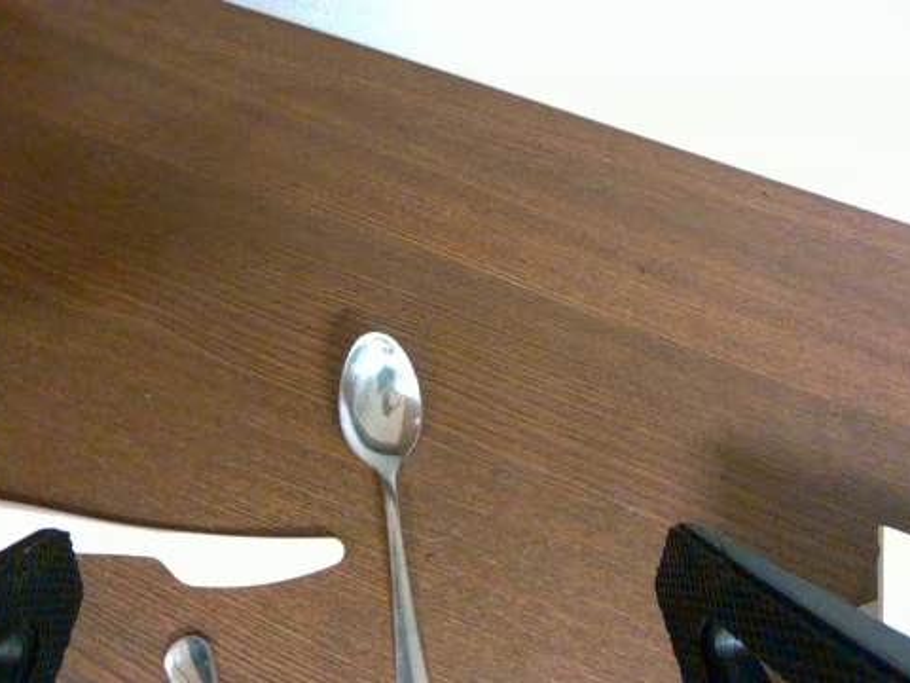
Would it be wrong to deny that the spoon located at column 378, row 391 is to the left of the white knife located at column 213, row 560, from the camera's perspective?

No.

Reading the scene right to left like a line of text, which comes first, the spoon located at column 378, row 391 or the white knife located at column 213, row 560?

The spoon.

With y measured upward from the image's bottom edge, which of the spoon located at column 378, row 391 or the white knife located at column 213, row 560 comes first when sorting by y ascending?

The white knife.

